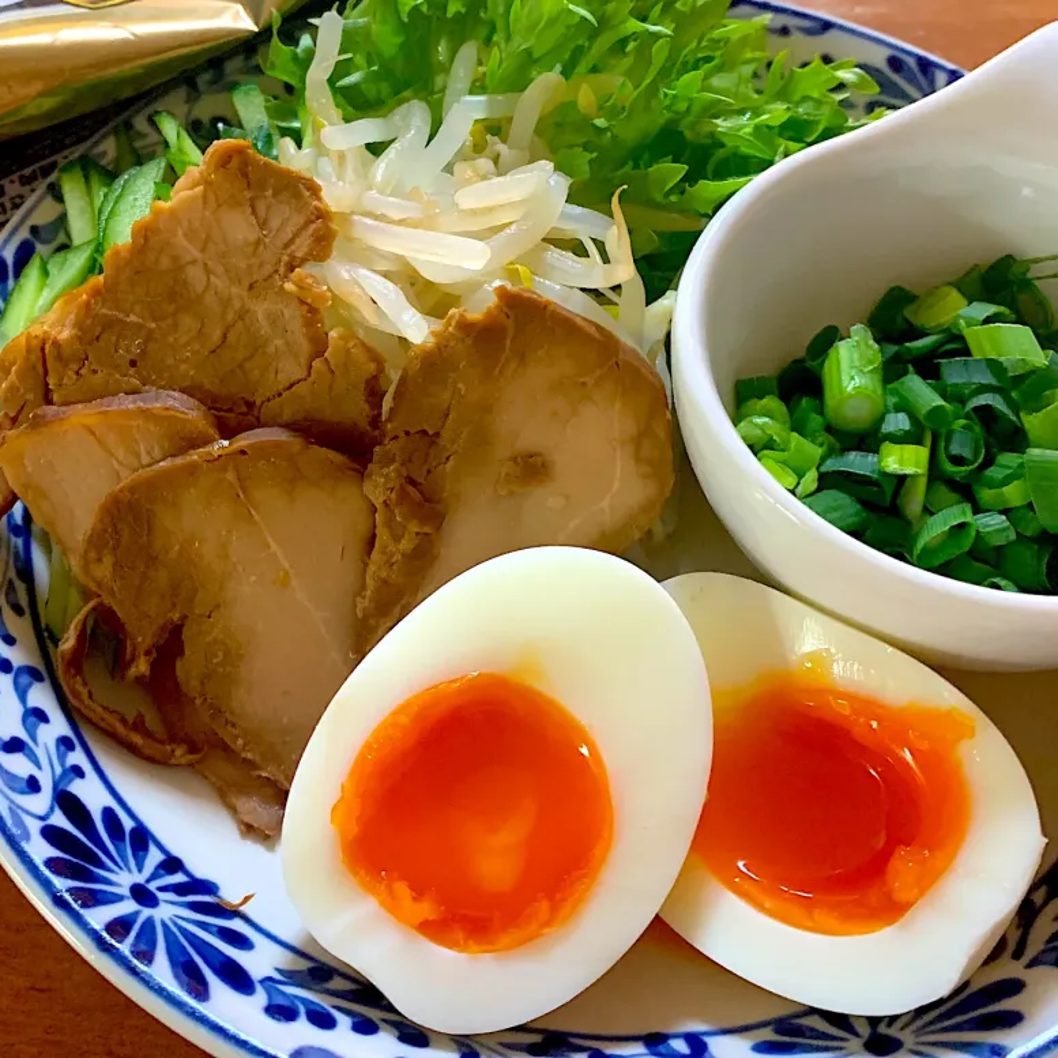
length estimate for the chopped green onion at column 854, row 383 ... 1.4 centimetres
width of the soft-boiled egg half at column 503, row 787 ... 4.5 centimetres
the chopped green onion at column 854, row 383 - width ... 0.8 centimetres
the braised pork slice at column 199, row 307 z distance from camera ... 24.2 centimetres
